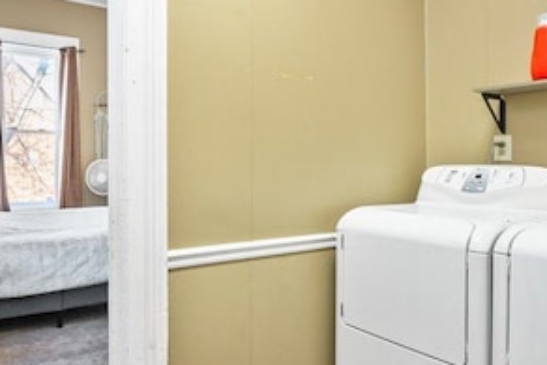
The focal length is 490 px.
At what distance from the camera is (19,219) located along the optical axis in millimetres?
3575

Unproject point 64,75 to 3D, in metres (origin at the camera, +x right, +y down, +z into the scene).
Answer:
(-2.15, -1.09, 4.81)

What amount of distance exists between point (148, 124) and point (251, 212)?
0.56m

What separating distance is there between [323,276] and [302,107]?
737 mm

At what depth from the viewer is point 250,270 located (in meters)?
1.95

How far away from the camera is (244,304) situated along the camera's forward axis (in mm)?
1948

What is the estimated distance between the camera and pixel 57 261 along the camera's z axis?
122 inches

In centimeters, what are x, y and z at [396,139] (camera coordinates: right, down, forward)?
(58, -22, 247)

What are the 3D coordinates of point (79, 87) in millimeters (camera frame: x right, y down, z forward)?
(-2038, -999, 4923)

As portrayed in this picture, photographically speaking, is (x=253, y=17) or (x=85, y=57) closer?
(x=253, y=17)

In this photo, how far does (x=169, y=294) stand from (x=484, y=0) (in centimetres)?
191

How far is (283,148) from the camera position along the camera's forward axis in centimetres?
204

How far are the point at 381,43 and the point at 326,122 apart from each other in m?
0.52

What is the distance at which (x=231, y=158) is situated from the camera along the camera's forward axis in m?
1.89

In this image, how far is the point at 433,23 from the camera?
8.38ft

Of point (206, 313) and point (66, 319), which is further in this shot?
point (66, 319)

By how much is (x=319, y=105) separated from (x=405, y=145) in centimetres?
59

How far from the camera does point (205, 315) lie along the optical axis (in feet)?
6.04

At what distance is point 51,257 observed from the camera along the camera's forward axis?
3.07 m

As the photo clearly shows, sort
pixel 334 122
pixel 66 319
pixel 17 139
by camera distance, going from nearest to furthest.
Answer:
1. pixel 334 122
2. pixel 66 319
3. pixel 17 139

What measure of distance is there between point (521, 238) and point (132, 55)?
1.36m

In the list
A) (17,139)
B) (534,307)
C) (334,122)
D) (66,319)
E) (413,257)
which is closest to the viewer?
(534,307)

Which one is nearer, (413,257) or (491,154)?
(413,257)
